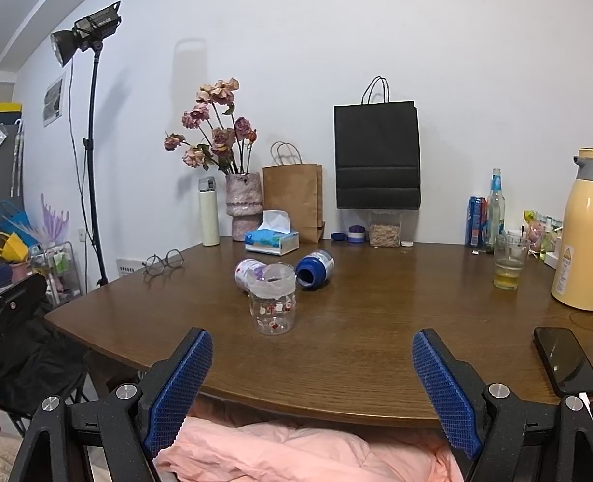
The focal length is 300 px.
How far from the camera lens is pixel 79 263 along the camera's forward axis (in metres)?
1.62

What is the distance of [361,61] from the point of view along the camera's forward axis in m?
0.87

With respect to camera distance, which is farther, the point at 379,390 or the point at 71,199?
the point at 71,199

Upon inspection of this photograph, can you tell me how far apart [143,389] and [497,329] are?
0.47 meters

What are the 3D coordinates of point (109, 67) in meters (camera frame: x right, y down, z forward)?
(-1.067, -0.981, 1.214)

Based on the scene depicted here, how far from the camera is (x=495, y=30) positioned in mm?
680

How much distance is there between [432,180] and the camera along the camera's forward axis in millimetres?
897

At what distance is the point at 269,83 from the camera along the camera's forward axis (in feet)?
3.25

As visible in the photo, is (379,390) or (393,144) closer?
(379,390)

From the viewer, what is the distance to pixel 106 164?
133.7cm

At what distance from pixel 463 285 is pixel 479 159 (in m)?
0.53

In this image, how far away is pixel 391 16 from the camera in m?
0.80

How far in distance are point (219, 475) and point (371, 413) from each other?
19.2 centimetres

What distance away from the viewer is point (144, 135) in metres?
1.22

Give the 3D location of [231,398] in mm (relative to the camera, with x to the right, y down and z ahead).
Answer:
(-76, 177, 295)

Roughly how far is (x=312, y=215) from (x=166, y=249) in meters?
0.76

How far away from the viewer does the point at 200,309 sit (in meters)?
0.50

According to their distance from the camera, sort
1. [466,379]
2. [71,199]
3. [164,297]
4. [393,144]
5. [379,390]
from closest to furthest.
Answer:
[466,379], [379,390], [164,297], [393,144], [71,199]

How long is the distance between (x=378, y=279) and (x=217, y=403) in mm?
412

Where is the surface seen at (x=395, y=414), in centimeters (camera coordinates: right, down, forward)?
(9.6, 17.1, 24.5)

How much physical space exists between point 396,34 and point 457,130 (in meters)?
0.40

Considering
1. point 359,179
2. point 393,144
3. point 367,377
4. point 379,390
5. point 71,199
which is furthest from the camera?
point 71,199

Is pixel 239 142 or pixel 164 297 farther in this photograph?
pixel 239 142
